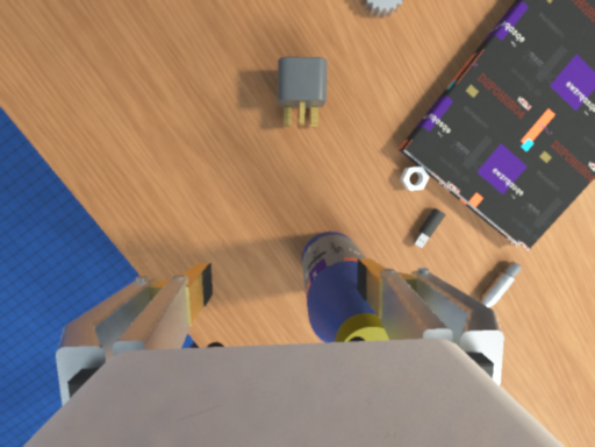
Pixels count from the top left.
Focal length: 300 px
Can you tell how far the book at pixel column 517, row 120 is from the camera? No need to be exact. Maybe 250mm.
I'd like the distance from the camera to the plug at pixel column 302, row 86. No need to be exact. The depth is 224mm.
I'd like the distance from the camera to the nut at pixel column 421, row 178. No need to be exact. The camera is 268mm from the nut at pixel column 421, row 178.
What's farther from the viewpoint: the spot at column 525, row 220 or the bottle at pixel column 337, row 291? The spot at column 525, row 220 is the farther one.
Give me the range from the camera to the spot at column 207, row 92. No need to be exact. Maybe 255mm.
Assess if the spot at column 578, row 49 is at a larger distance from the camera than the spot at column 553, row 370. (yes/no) no
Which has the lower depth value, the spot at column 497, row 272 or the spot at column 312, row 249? The spot at column 312, row 249 is nearer the lens.
